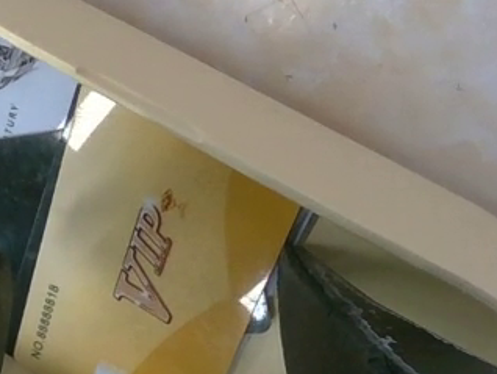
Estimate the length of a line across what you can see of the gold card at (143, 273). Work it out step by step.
Actual size ≈ 5.3 cm
Opposite edges: (44, 230), (248, 319)
Size in pixels = √((248 - 44)² + (319 - 230)²) = 223 px
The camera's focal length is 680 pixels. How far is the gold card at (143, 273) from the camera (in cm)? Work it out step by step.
Depth = focal length × actual size / size in pixels = 680 × 5.3 / 223 = 16.2 cm
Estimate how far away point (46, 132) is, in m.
0.157
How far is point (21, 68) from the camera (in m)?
0.155
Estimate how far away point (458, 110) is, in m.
0.132
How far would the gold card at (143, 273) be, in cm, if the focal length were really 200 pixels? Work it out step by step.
Depth = focal length × actual size / size in pixels = 200 × 5.3 / 223 = 4.8 cm
